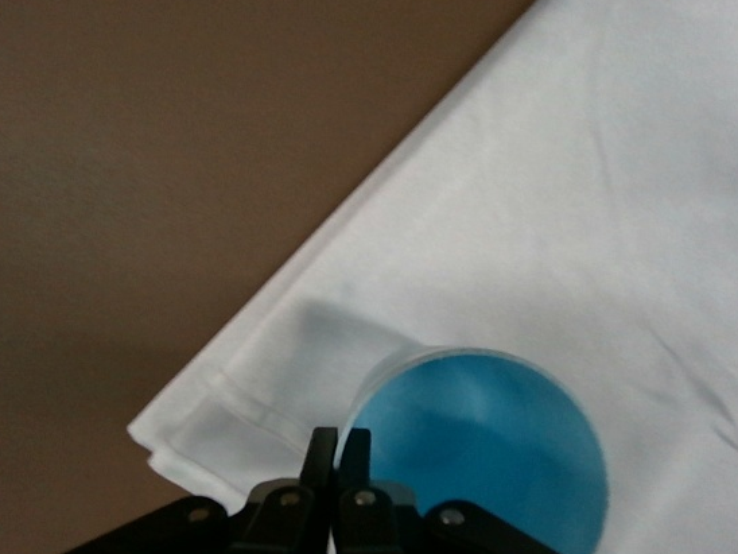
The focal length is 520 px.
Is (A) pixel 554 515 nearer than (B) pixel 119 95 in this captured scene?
Yes

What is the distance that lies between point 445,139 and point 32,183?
0.581ft

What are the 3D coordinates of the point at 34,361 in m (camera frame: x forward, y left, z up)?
(0.222, 0.143, -0.036)

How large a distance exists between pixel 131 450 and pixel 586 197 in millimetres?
234

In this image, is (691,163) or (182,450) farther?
(691,163)

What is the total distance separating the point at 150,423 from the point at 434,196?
0.157 metres

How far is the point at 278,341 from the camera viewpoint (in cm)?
22.5

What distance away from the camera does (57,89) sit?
0.716 feet

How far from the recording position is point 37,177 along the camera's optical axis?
0.718ft

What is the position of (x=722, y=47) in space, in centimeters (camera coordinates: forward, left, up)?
(24.3, -16.7, 10.8)

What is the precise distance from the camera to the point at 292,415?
0.227 metres

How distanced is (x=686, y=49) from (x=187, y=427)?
283 millimetres

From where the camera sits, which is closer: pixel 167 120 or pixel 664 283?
pixel 167 120

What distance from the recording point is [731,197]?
0.248 meters

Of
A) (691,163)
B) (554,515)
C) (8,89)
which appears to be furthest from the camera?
(691,163)

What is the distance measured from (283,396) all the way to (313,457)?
0.087 metres

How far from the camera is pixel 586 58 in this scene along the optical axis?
0.238m

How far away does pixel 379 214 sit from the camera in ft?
0.756

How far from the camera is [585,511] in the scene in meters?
0.153

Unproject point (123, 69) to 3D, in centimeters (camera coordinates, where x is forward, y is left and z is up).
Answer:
(22.1, 10.4, 8.8)

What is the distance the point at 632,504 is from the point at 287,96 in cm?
25.1

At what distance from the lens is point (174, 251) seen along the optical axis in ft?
0.741

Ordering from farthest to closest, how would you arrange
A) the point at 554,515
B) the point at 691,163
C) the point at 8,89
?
the point at 691,163 → the point at 8,89 → the point at 554,515
